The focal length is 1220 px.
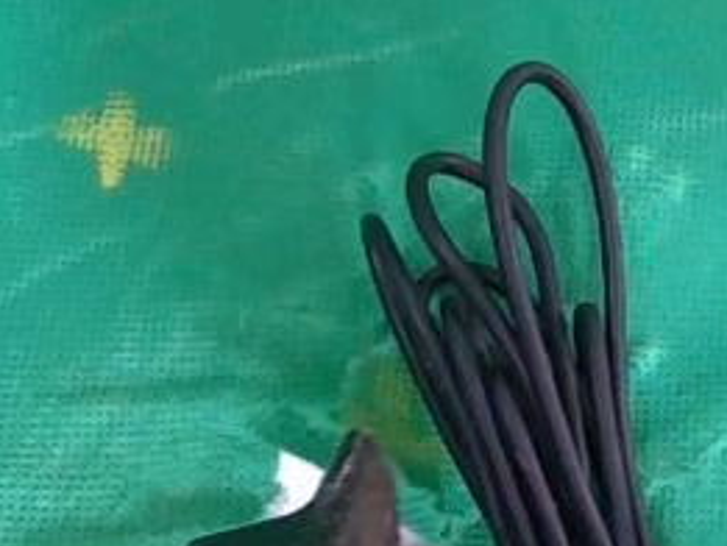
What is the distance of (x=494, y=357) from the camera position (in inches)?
6.64

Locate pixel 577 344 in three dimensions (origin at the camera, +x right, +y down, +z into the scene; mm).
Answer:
(30, 10, 170)

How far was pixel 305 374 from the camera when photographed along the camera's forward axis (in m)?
0.179

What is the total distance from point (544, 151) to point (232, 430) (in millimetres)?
62

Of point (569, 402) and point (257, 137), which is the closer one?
point (569, 402)

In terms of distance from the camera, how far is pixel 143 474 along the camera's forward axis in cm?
17.6

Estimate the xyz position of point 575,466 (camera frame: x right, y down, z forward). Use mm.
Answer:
(28, 26, 159)

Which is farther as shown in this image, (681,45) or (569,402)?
(681,45)

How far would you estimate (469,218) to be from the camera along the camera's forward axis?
0.185 m

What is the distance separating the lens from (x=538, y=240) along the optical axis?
17.6 cm

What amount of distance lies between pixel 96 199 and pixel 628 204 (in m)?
0.078

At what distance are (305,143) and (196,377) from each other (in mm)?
39

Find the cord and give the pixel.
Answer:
(550, 441)

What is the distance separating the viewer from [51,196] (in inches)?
7.61

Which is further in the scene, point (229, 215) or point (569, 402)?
point (229, 215)

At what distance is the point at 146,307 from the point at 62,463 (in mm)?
25

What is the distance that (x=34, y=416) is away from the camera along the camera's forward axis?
18.1 cm

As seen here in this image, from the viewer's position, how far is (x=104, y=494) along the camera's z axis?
0.577ft
